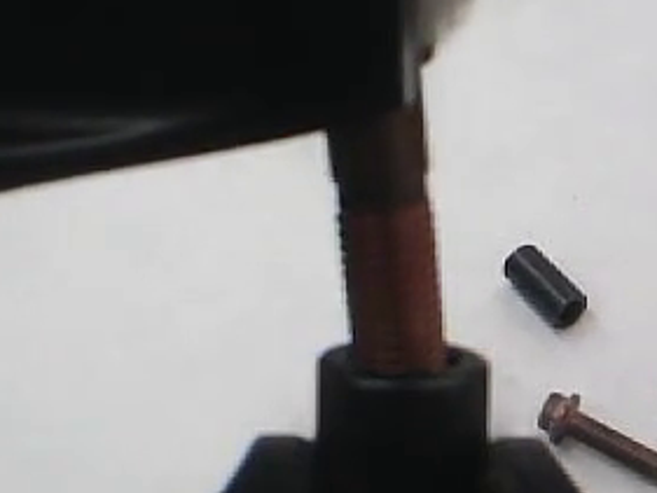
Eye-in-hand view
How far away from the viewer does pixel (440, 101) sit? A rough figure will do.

The distance between the lens and pixel (440, 101) is 54 centimeters.

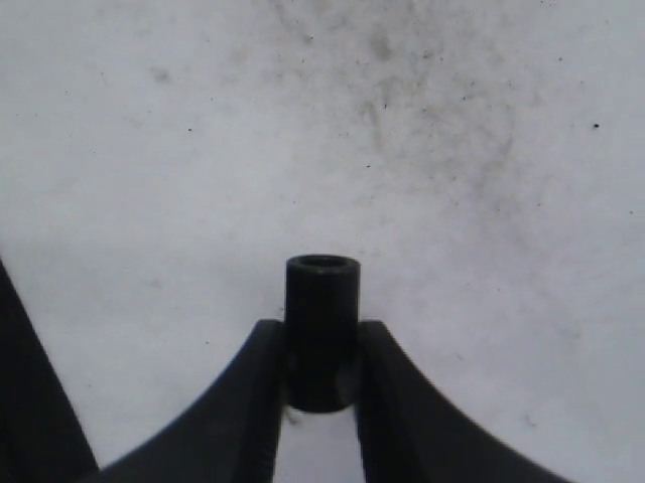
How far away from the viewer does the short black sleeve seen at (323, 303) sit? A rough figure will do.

The distance between the lens and the short black sleeve seen at (323, 303) is 11 centimeters.

